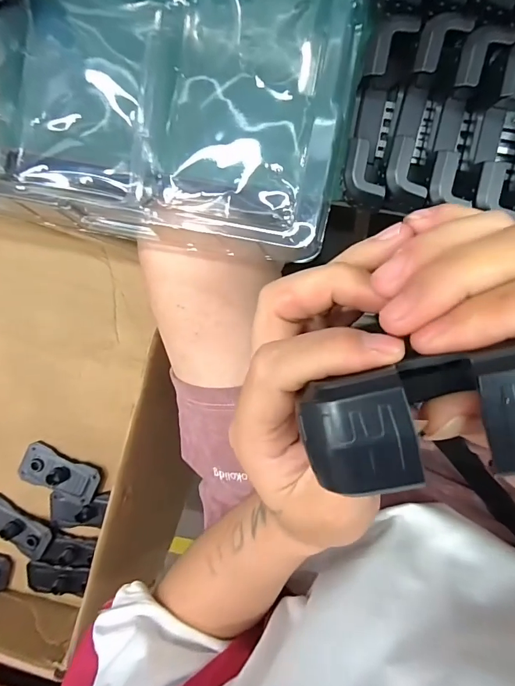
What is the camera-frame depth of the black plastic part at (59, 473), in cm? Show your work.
Edge pixels: (23, 456), (96, 491)
True span across the line of sight ≈ 11.4 cm
Span in the image = √((96 - 23)² + (491 - 456)²) = 81 px
Focal length ≈ 400 px
Depth = focal length · true span / span in the image = 400 · 11.4 / 81 = 56.3 cm
